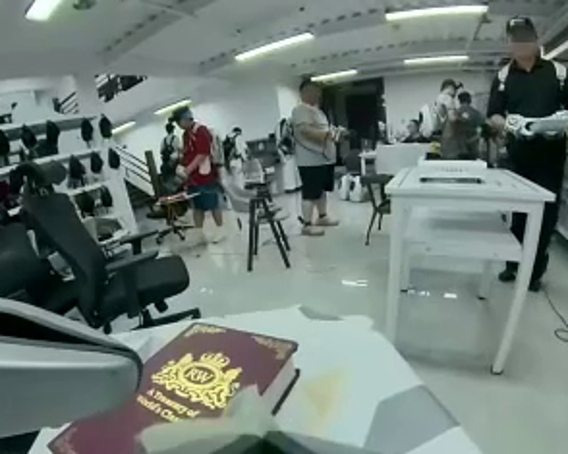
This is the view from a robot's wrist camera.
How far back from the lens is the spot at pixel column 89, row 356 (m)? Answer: 0.10 metres
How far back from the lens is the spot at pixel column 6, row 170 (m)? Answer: 2.22 metres
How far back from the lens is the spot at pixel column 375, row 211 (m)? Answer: 2.76 metres
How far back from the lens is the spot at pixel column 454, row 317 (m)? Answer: 1.49 metres
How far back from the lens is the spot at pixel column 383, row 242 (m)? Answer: 2.83 metres
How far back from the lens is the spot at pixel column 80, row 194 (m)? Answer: 2.93 metres
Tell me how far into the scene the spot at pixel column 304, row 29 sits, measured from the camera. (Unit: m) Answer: 4.38 metres
